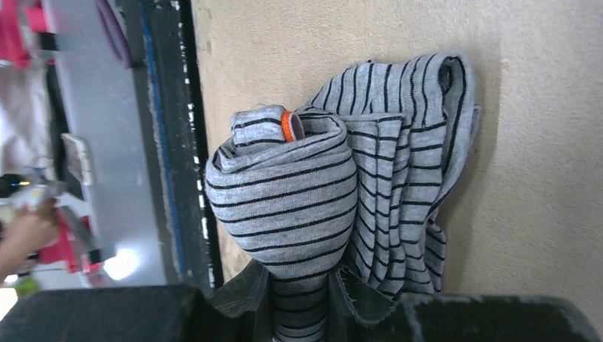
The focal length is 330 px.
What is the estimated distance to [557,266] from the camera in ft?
0.295

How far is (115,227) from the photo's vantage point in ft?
1.695

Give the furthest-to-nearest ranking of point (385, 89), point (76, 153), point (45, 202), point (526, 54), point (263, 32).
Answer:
point (45, 202), point (76, 153), point (263, 32), point (385, 89), point (526, 54)

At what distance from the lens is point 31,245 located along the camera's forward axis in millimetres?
805

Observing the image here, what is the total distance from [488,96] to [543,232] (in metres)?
0.042

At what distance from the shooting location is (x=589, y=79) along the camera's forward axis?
0.254 feet

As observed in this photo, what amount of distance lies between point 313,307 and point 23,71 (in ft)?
3.510

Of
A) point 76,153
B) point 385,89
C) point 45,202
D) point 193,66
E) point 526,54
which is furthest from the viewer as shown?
point 45,202

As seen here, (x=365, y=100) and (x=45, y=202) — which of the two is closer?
(x=365, y=100)

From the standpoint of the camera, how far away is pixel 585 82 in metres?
0.078

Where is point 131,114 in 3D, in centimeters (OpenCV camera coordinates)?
(-17.5, -5.8, 33.5)

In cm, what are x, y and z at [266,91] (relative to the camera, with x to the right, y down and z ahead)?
(-1.9, -4.2, 17.5)

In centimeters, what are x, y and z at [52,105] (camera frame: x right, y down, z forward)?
(-63.5, -16.8, 83.0)

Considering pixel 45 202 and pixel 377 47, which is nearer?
pixel 377 47

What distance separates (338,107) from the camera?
0.126 m

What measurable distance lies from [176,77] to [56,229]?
0.852m

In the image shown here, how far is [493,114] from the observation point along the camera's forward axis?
0.311 ft

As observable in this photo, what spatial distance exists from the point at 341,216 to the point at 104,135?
1.443 feet

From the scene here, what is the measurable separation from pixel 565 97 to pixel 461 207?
4.3cm

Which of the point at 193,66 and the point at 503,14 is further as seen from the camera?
the point at 193,66

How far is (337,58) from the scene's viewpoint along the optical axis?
135 mm

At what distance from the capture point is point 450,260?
0.114 m

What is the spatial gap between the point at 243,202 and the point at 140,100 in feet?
0.848
